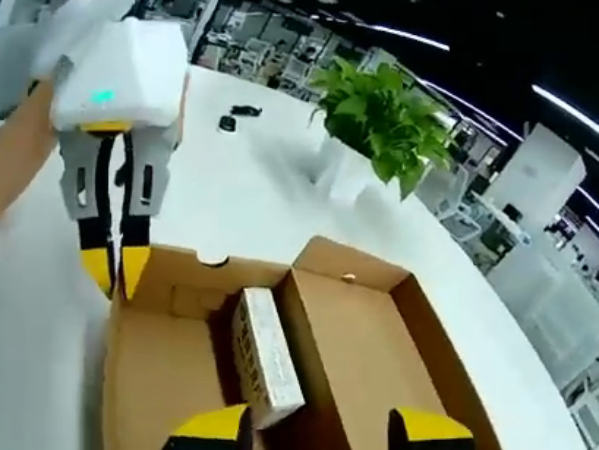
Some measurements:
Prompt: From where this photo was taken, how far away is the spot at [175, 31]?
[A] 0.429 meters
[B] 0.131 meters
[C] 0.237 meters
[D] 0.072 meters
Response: [B]

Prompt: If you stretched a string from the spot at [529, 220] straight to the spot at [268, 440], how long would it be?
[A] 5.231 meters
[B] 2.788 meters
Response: [A]

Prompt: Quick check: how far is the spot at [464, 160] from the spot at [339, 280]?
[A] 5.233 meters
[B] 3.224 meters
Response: [A]

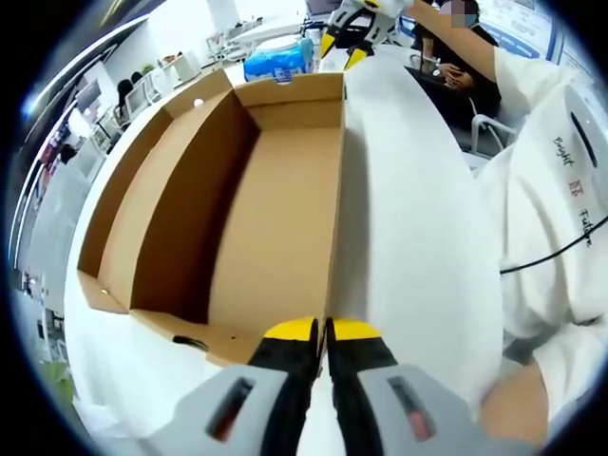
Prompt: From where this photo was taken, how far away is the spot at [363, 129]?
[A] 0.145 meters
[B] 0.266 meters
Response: [B]

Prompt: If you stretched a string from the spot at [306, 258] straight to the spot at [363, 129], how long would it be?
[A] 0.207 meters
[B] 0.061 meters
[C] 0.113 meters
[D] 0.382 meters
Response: [A]

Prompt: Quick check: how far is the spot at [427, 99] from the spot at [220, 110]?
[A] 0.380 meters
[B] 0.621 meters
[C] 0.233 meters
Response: [A]

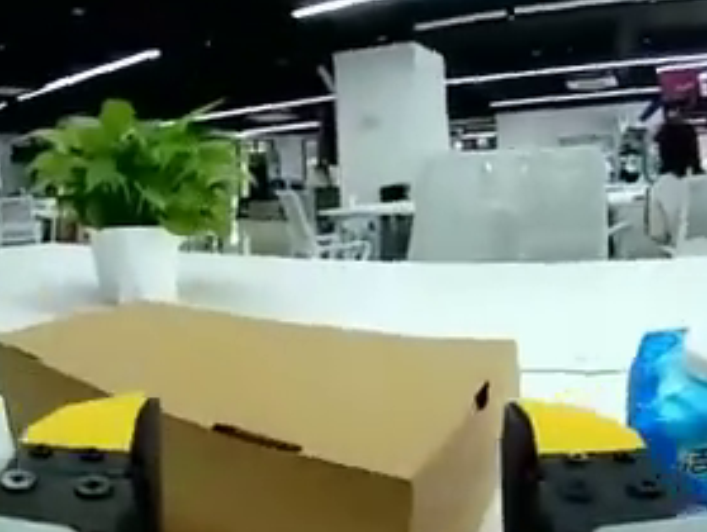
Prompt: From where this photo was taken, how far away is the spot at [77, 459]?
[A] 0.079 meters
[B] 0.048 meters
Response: [A]

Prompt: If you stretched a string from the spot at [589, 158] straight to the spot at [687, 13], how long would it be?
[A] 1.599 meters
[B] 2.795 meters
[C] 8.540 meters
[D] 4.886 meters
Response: [D]

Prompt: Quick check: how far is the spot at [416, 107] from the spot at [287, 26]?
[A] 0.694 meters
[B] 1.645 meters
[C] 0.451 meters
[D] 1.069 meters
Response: [B]

